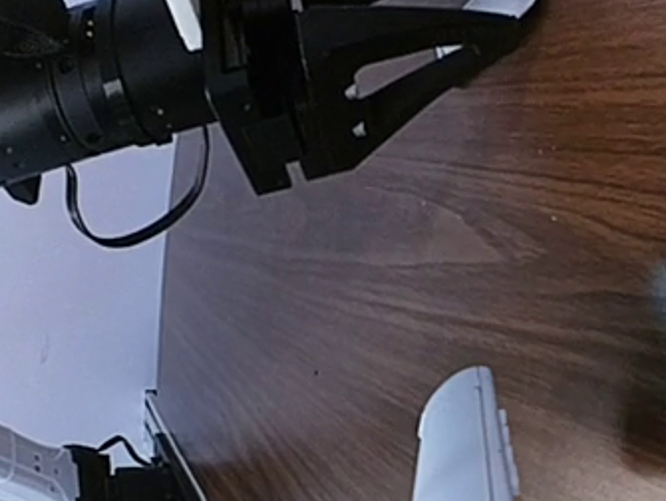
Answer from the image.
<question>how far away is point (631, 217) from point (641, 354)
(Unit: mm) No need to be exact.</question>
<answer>39 mm</answer>
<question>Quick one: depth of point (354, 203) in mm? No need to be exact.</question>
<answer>340 mm</answer>
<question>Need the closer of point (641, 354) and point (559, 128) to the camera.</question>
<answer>point (641, 354)</answer>
